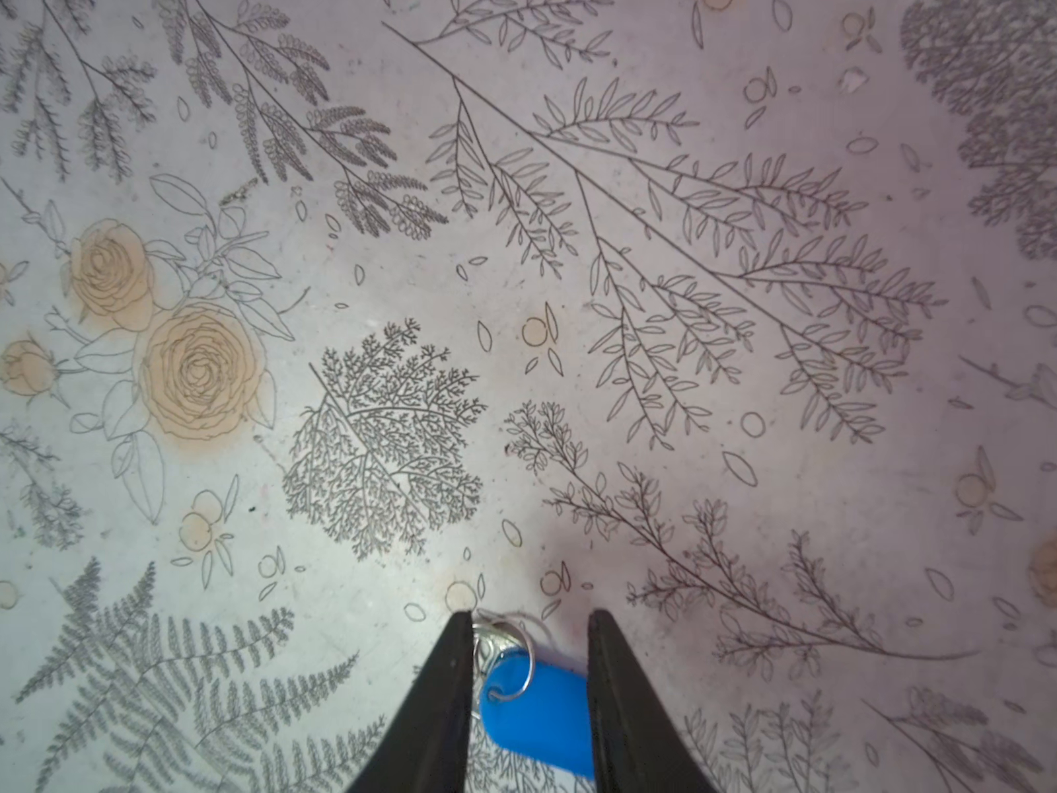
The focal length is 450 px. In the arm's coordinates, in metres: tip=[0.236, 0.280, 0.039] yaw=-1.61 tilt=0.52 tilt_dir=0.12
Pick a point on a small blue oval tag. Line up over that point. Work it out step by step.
Small blue oval tag: pixel (539, 701)
Going straight down, the gripper lands at: (535, 587)
Error right in the picture ~ 0.001 m
Error up in the picture ~ -0.026 m
Picture right, in the arm's axes = (cos(yaw), sin(yaw)) = (cos(-1.61), sin(-1.61)) = (-0.039, -0.999)
Picture up, in the arm's axes = (-sin(yaw), cos(yaw)) = (0.999, -0.039)
Move = error right * picture right + error up * picture up = 0.001 * (-0.039, -0.999) + (-0.026) * (0.999, -0.039) = (-0.026, 0.000) m
New position = tip + move = (0.236, 0.280) + (-0.026, 0.000) = (0.210, 0.280) m
Distance to move = sqrt((-0.026)**2 + 0.000**2) = 0.026 m
Lined up before the move (within 0.02 m)? 0.026 >= 0.02, so no
